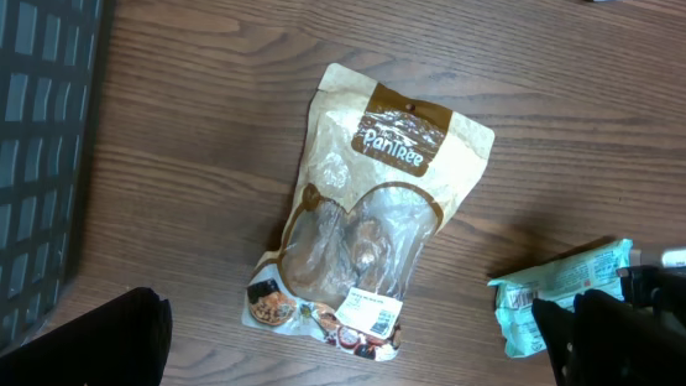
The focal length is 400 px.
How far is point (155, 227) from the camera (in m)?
0.343
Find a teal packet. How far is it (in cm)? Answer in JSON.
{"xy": [555, 281], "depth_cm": 34.9}
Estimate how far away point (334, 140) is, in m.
0.326
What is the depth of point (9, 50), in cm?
19.9
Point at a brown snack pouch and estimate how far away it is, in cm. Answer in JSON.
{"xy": [396, 151], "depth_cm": 33.3}
